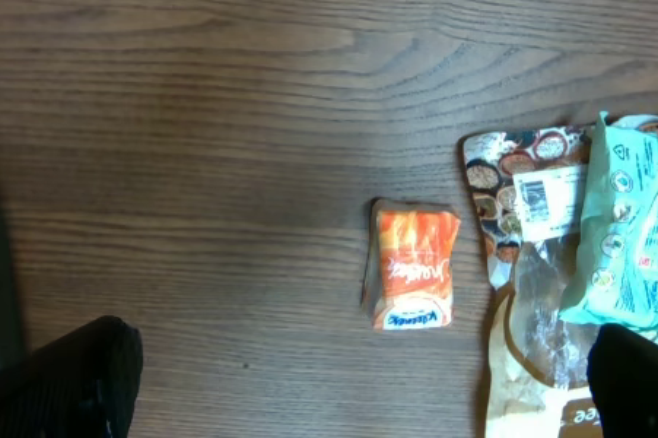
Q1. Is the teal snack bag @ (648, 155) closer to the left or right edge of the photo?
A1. Right.

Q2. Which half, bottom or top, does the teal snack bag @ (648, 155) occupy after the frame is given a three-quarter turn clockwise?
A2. Top.

